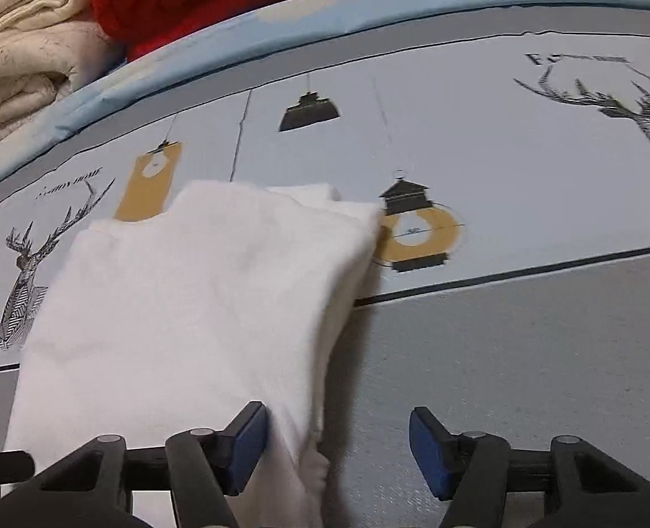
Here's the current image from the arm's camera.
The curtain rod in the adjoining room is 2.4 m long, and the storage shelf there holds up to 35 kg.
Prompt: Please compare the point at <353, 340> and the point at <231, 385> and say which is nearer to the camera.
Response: the point at <231, 385>

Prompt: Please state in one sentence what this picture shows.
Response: The picture shows a folded white cloth lying on a grey and white printed surface, with dark gripper fingers along the lower edge.

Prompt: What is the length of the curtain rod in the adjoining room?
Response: The curtain rod is 2.4 m long.

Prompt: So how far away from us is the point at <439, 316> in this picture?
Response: 22.3cm

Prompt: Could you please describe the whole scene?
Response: A folded white cloth rests on a grey surface with a white printed band showing deer and hanging lamps. Dark gripper fingers with blue tips reach in from the bottom edge. Bundled cream and red fabrics are visible at the upper left, beside a light blue edge.

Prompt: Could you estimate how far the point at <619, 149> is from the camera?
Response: 26.3cm

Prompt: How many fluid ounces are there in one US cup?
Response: Eight fluid ounces.

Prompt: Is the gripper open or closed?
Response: The gripper is open.

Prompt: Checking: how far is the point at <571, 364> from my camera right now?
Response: 18.4cm

